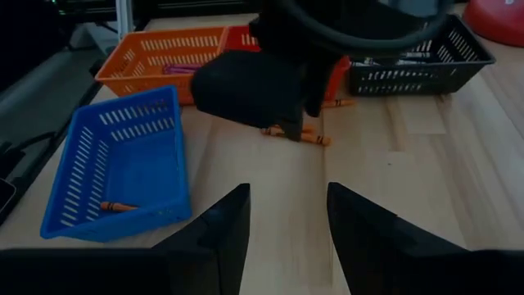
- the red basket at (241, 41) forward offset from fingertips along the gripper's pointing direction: 31.1 centimetres
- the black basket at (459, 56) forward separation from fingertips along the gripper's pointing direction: 24.6 centimetres
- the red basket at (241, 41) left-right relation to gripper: Left
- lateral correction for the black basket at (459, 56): Right 22.8 centimetres
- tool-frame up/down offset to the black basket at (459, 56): Up 4.8 centimetres
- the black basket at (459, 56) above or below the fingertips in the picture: Above
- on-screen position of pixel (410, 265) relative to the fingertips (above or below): Below
